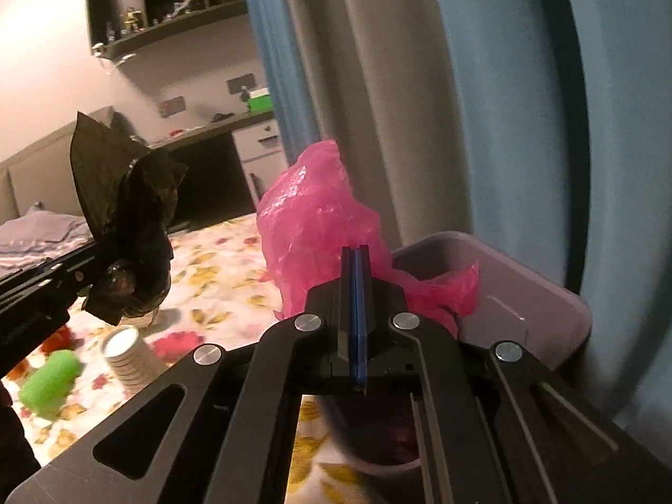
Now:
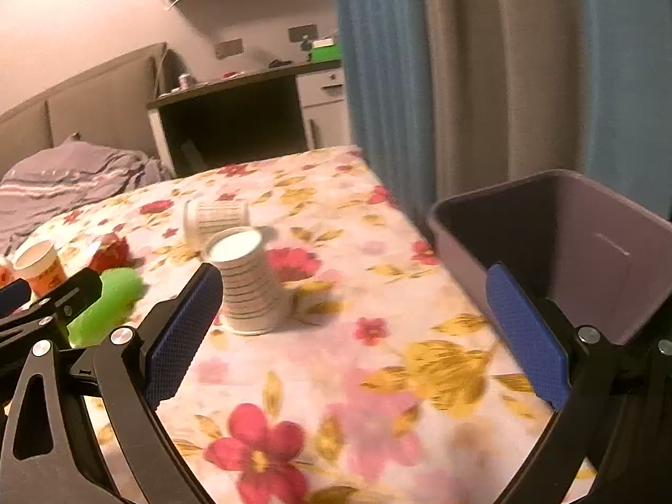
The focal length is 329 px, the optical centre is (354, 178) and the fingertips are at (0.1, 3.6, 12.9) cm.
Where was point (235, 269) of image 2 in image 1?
[120, 362]
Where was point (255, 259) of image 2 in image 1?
[132, 354]
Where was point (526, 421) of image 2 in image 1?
out of view
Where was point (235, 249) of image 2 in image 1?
[119, 345]
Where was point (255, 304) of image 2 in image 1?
[141, 387]
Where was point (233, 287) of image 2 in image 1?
[123, 375]
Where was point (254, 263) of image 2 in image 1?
[133, 357]
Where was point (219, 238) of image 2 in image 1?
[110, 335]
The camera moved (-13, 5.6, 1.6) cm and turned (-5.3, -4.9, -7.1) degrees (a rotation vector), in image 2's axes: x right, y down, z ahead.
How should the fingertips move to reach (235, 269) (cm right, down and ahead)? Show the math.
Match in image 1: (120, 362)
Lens distortion: too large to triangulate
Depth by eye ≈ 22.8 cm
Right of the camera ≈ -8.9 cm
Down from the camera ≈ 6.8 cm
From the fingertips = (right, down, depth) − fingertips = (-8.9, 6.8, 22.8) − (0.1, 3.6, 12.9) = (-9.0, 3.2, 9.9) cm
Between the fingers? no
